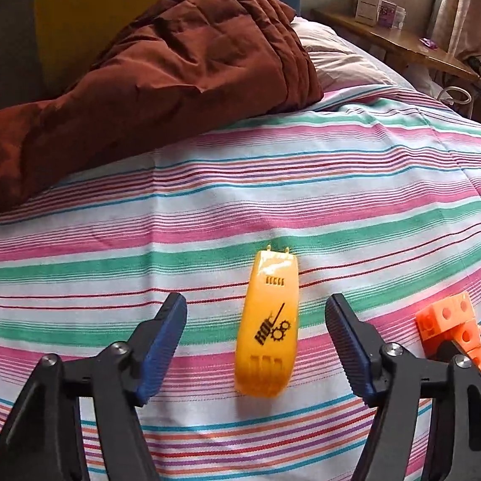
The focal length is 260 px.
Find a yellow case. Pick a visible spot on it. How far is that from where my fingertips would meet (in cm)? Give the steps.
Where the fingertips would meet: pixel (254, 295), depth: about 13.1 cm
Yellow case: pixel (269, 320), depth: about 10.0 cm
Forward = object depth - fingertip depth = 10.0 - 13.1 = -3.1 cm
Right of the fingertips: about 0.6 cm
Down from the fingertips: about 0.3 cm
Total distance = sqrt(forward^2 + right^2 + down^2) = sqrt((-3.1)^2 + 0.6^2 + 0.3^2) = 3.2 cm
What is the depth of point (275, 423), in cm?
10.4
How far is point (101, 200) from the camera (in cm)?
17.4
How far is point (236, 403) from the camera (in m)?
0.109
